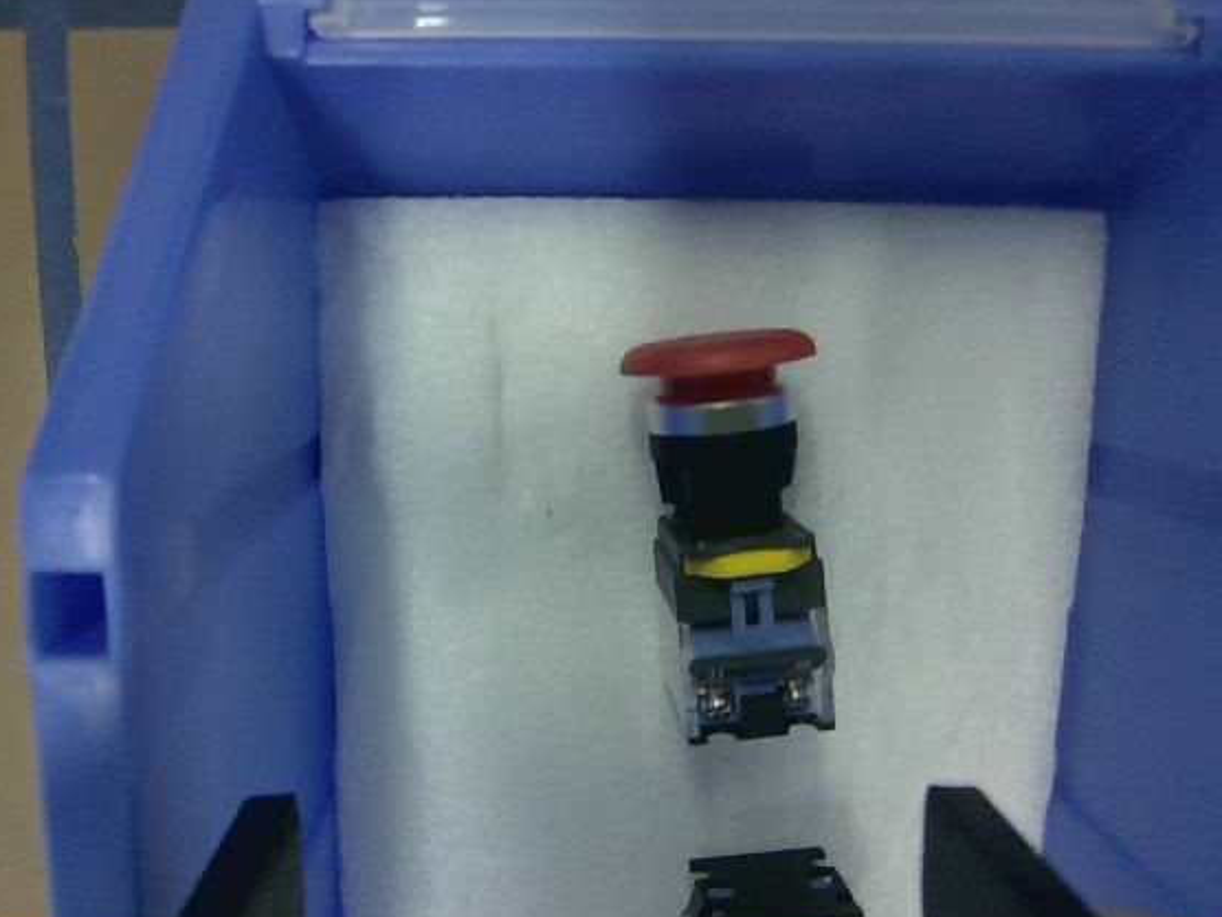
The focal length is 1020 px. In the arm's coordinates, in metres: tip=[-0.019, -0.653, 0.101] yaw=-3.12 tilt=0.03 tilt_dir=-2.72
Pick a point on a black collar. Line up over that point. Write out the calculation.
Black collar: pixel (721, 471)
Spot straight below the gripper: (572, 672)
Gap right in the image ≈ 0.028 m
Gap up in the image ≈ 0.049 m
Image right, in the arm's axes = (cos(yaw), sin(yaw)) = (cos(-3.12), sin(-3.12)) = (-1.000, -0.022)
Image up, in the arm's axes = (-sin(yaw), cos(yaw)) = (0.022, -1.000)
Move = gap right × image right + gap up × image up = 0.028 × (-1.000, -0.022) + 0.049 × (0.022, -1.000) = (-0.027, -0.050) m
Target = tip + move = (-0.019, -0.653) + (-0.027, -0.050) = (-0.046, -0.703) m
Length of the move = √((-0.027)² + (-0.050)²) = 0.057 m
Lined up before the move (within 0.02 m)? 0.057 ≥ 0.02, so no
